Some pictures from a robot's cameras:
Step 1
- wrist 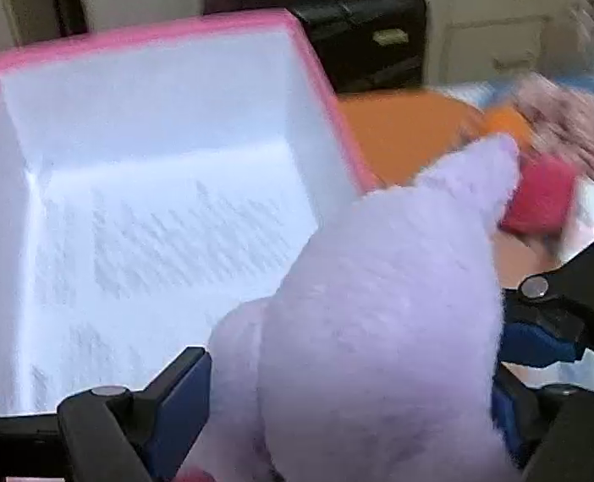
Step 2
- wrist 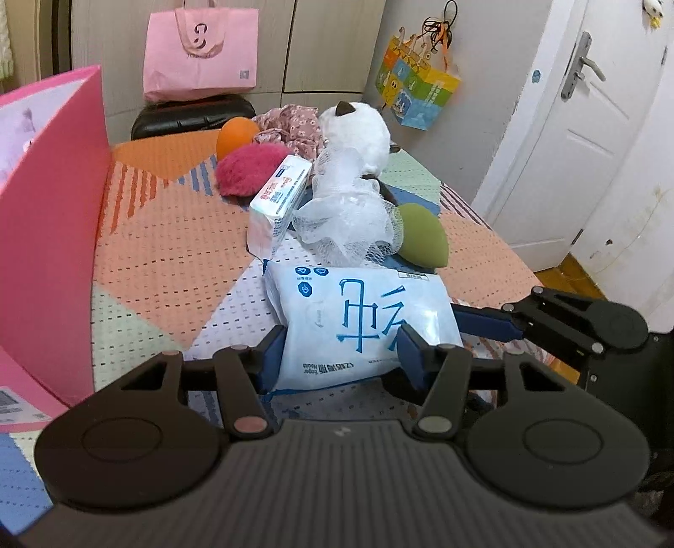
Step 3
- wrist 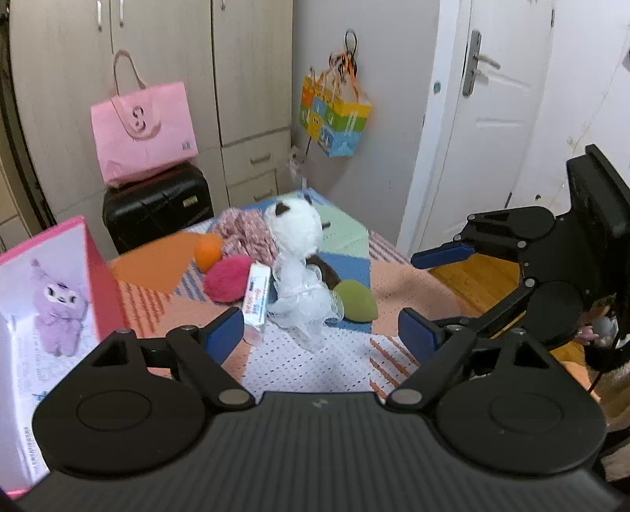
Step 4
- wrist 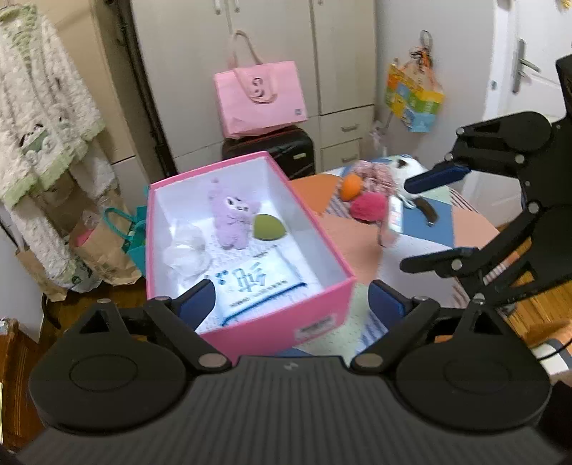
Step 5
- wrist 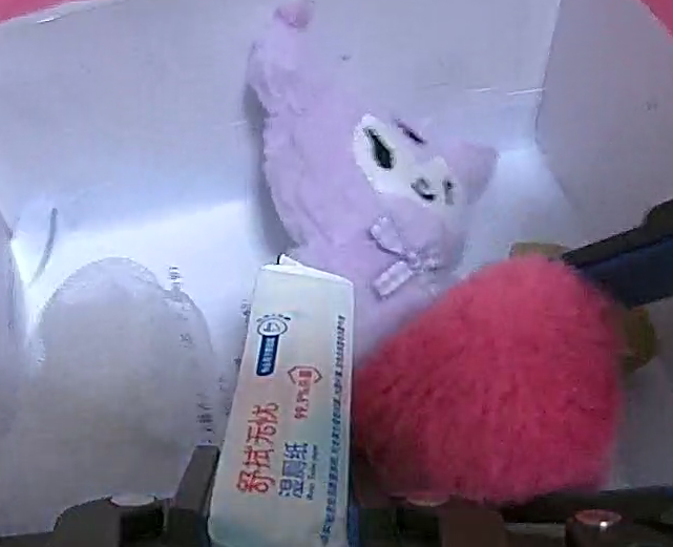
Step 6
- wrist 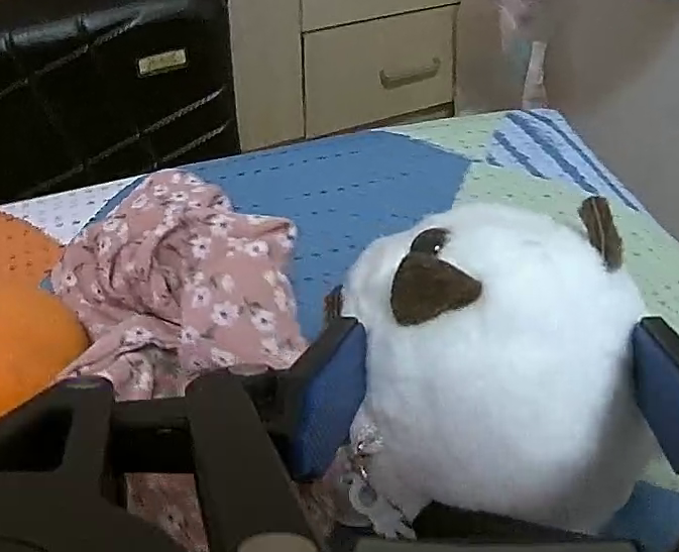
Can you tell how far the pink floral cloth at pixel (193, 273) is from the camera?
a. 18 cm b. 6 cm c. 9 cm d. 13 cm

a

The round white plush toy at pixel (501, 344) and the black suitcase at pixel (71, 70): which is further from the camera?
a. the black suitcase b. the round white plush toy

a

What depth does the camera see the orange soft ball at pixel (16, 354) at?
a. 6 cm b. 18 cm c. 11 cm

b

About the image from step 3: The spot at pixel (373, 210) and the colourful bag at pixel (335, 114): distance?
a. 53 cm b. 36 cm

b

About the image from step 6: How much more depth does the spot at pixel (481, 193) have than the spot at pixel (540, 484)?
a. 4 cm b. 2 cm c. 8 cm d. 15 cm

d

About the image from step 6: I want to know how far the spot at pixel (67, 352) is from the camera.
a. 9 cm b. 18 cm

b

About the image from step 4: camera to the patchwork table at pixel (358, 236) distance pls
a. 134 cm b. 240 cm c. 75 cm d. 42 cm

d

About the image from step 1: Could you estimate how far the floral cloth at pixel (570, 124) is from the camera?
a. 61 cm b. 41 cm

b

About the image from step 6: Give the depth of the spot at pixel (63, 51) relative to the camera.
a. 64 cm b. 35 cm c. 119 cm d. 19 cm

a

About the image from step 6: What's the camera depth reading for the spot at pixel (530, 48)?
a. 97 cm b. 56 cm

a

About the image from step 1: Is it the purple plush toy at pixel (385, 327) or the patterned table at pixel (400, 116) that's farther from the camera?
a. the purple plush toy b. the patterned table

b

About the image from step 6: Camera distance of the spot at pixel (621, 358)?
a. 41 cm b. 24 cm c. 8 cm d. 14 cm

d

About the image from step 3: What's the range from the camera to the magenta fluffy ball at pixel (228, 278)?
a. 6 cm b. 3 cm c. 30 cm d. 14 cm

c

